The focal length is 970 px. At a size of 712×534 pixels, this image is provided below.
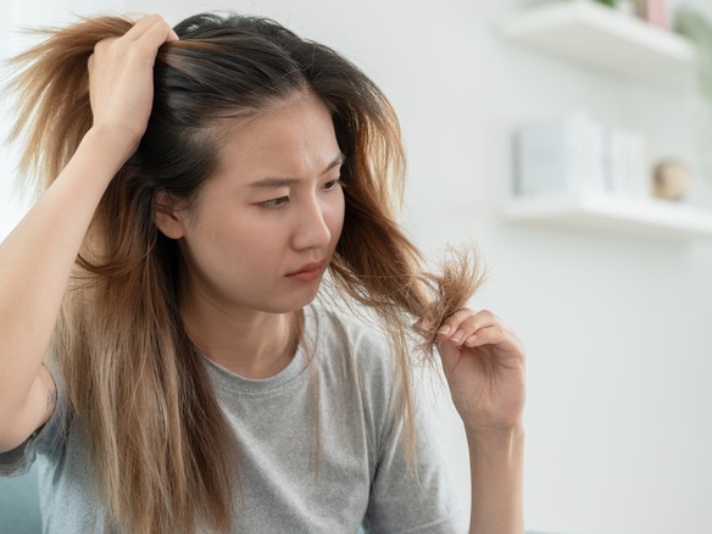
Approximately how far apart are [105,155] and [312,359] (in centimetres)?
43

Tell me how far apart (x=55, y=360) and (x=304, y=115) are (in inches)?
16.2

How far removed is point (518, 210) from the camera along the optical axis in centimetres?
234

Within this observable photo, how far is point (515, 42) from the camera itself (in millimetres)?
2450

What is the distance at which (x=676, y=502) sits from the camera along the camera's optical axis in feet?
9.57

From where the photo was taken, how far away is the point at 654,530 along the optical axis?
111 inches

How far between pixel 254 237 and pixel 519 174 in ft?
4.76

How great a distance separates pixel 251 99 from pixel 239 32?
94mm

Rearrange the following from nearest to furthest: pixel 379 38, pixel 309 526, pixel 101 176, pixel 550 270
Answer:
pixel 101 176 < pixel 309 526 < pixel 379 38 < pixel 550 270

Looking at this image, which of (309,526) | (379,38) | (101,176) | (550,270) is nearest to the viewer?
(101,176)

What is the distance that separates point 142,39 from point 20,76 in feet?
0.57

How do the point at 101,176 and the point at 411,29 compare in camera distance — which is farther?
the point at 411,29

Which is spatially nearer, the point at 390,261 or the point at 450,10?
the point at 390,261

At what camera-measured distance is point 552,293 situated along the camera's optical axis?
2489mm

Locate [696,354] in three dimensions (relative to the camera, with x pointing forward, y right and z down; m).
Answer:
(3.03, 1.06, 0.27)

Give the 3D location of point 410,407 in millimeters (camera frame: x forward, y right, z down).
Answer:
(1304, 73, 189)

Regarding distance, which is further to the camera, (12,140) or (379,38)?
(379,38)

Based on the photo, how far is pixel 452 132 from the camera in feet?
7.45

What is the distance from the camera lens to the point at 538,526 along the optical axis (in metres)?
2.42

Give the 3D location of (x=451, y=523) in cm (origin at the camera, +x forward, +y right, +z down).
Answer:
(135, 13, 36)

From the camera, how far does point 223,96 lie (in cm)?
110

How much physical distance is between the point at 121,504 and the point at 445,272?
1.54ft

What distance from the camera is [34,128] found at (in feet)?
3.85
